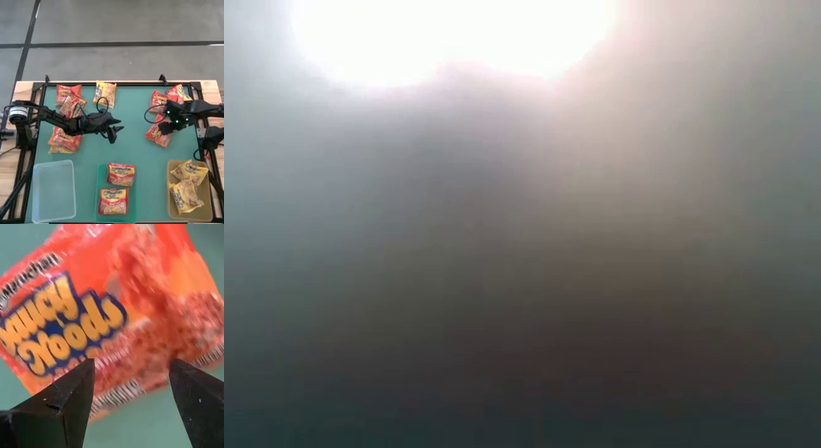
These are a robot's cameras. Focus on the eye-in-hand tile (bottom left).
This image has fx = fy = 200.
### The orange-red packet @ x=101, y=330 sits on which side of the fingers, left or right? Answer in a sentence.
Measured against the claw, the orange-red packet @ x=101, y=330 lies left.

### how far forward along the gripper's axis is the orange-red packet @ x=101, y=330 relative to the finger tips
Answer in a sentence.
The remaining forward travel before the fingers are even with the orange-red packet @ x=101, y=330 is 0.9 cm.

